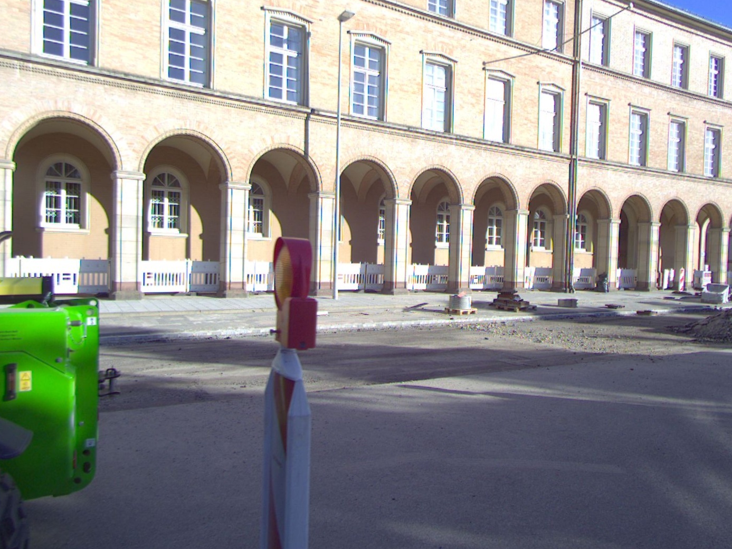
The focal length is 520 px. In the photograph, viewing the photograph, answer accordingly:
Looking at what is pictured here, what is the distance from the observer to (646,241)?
2656 centimetres

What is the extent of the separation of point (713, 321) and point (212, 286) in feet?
46.3

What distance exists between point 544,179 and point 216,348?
1790cm

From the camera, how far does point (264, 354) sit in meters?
8.87

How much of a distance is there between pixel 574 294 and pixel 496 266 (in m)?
3.51

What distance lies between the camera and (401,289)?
19.2 metres

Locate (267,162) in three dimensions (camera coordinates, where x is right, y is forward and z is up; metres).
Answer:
(-3.74, 19.62, 4.07)

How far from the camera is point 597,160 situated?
24.4 meters

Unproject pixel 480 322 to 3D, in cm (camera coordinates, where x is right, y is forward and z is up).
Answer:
(309, 1414, -126)

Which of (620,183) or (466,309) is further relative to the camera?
(620,183)

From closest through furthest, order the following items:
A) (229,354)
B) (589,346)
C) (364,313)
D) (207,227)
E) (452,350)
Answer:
1. (229,354)
2. (452,350)
3. (589,346)
4. (364,313)
5. (207,227)

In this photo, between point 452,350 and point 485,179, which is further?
point 485,179

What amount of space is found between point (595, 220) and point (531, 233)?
6494mm

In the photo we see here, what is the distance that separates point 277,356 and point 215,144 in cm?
889

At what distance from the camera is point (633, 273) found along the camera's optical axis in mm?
27137

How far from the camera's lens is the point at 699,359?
8.54m

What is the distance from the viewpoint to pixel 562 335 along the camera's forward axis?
11908mm

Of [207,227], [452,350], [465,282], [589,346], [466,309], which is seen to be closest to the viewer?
[452,350]

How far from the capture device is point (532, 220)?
31737mm

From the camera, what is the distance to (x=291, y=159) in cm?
1932

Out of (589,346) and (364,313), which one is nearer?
(589,346)

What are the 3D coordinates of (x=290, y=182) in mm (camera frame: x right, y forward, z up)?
(-2946, 20080, 3407)

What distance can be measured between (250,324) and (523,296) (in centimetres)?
1137
